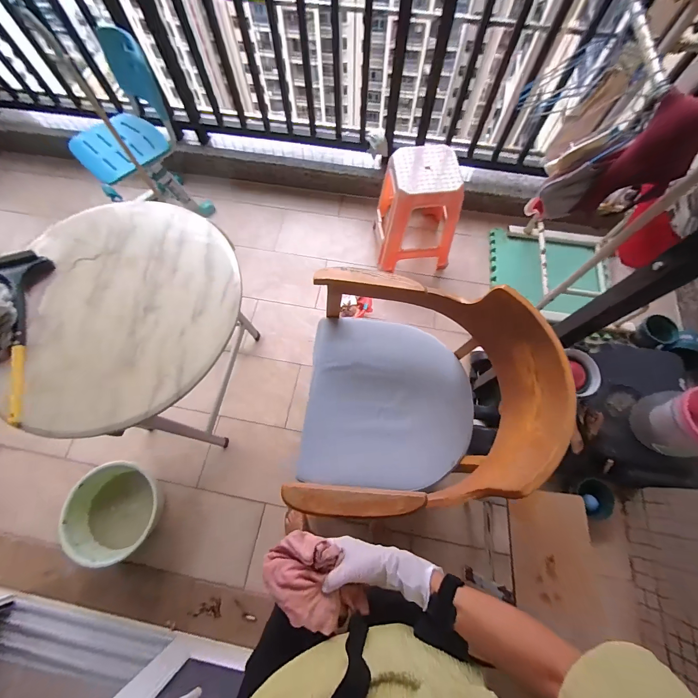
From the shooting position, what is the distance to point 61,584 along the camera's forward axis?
1153mm

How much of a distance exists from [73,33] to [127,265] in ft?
5.172

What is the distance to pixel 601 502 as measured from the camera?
1150 millimetres

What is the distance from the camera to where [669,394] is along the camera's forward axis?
3.285ft

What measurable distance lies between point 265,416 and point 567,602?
115.4cm

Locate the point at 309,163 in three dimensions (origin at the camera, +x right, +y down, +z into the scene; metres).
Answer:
(-0.216, -1.018, 1.745)

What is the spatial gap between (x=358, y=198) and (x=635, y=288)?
1.405 meters

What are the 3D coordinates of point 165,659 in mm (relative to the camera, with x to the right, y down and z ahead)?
(-560, 951, 975)

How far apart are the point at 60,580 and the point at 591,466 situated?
1.979 metres

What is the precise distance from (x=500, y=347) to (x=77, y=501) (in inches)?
61.95

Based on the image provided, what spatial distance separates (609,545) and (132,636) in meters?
1.766

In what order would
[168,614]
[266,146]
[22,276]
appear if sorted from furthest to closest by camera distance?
1. [266,146]
2. [168,614]
3. [22,276]

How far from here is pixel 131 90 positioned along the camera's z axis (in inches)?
59.89

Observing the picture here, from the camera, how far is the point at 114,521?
1220 mm

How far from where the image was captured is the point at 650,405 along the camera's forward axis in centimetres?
105.5

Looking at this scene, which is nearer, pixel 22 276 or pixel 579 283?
pixel 22 276

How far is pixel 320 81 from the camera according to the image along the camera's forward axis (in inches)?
56.94

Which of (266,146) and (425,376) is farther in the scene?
(266,146)

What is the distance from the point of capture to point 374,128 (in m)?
1.530

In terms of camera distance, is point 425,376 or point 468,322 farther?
point 425,376

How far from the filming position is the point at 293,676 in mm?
423

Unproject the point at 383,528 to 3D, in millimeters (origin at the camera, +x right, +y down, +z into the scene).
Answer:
(128, 666, 1184)

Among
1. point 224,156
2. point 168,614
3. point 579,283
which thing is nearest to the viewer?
point 168,614
